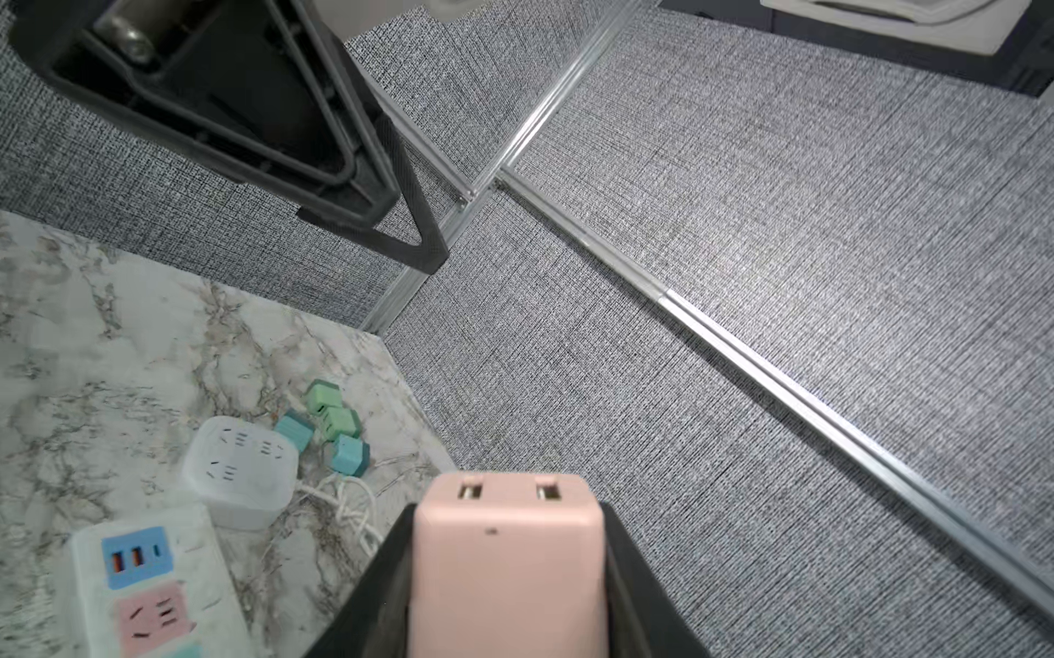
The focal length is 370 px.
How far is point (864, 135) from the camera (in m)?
0.54
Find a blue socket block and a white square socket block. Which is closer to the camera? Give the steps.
Blue socket block: at (137, 556), depth: about 26.0 cm
White square socket block: at (239, 464), depth: about 36.5 cm
Compare the depths: 26.0 < 36.5
Closer to the camera: blue socket block
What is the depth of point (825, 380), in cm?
48.2
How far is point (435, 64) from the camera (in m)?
0.69
